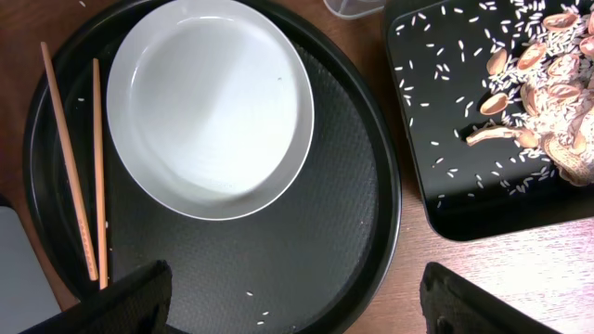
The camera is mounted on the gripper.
Depth-wise, along the approach, the round black tray seen at (300, 255) lies in front of the fingers by 15.4 cm.
In the left-right direction, the shallow black tray seen at (469, 218) is displaced from the claw by 14.4 cm right.
Lining my fingers up with the round black tray seen at (300, 255) takes a sideways move of 0.5 cm right.
